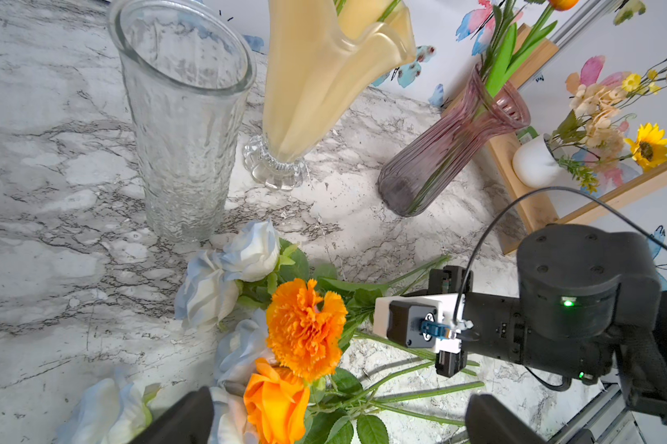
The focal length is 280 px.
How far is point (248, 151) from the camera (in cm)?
37.4
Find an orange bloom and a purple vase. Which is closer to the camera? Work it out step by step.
Orange bloom: pixel (306, 331), depth: about 18.5 cm
Purple vase: pixel (426, 166), depth: about 39.3 cm
Compare the depths: 18.5 < 39.3
Answer: orange bloom
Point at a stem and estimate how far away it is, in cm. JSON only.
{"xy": [382, 406], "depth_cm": 33.2}
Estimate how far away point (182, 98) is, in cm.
15.6
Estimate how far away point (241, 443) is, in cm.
19.4
